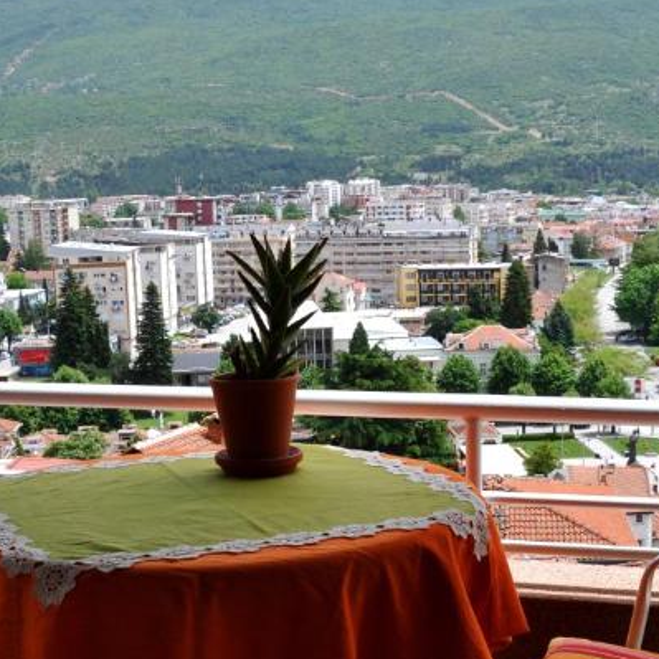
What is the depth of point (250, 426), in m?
2.092
